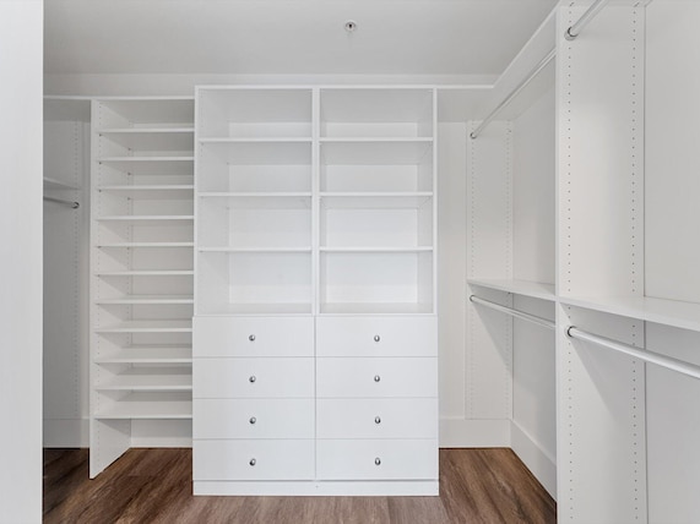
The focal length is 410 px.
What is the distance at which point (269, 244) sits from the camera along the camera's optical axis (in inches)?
108

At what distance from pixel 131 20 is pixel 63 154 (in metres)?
1.21

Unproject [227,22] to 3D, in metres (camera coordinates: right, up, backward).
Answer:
(-0.63, 1.23, -2.12)

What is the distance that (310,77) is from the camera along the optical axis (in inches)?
106

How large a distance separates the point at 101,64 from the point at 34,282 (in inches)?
91.4

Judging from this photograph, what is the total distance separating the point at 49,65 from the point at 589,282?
3.22 meters

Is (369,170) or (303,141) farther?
(369,170)

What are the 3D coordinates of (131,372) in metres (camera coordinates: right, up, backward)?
(-1.40, -0.71, -2.67)

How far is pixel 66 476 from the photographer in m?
2.42

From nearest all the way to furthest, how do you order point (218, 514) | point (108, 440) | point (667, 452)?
point (667, 452)
point (218, 514)
point (108, 440)

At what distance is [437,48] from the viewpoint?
93.1 inches

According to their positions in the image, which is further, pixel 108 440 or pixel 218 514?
pixel 108 440

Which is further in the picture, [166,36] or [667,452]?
[166,36]

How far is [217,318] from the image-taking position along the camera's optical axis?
223 cm

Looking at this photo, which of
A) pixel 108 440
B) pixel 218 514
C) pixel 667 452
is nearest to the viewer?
pixel 667 452

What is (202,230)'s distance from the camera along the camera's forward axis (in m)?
2.30

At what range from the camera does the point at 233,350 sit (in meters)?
2.22

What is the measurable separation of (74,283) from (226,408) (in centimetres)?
150

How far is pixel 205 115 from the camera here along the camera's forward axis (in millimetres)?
2310

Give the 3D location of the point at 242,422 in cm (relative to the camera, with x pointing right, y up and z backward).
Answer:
(-57, -86, -221)

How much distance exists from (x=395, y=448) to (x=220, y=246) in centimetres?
153

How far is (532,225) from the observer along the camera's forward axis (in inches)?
95.6

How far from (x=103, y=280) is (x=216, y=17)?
1.65 metres
